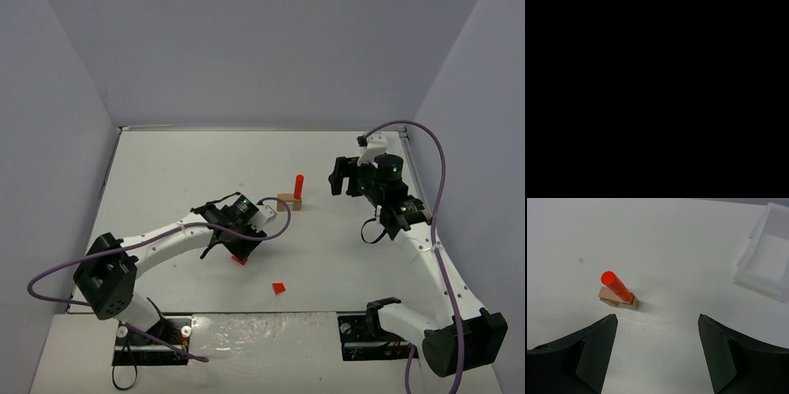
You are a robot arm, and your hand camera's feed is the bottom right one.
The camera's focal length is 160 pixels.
which farther the block @ <620, 300> vs the cylinder @ <615, 286> ... block
range offset the spot at <756, 210> behind the spot at <651, 378> (mm) ... 88
direct distance the white tray @ <768, 265>–the cylinder @ <615, 286> (mm) ... 370
closest to lens, the spot at <751, 351> or the white tray @ <768, 265> ... spot at <751, 351>
Euclidean the spot at <660, 291>–the block @ <620, 300> (mm) ... 108
the spot at <660, 291> depth (mm) ... 408
the spot at <782, 262> depth (mm) ... 392
range to the spot at <635, 314> (mm) ... 399
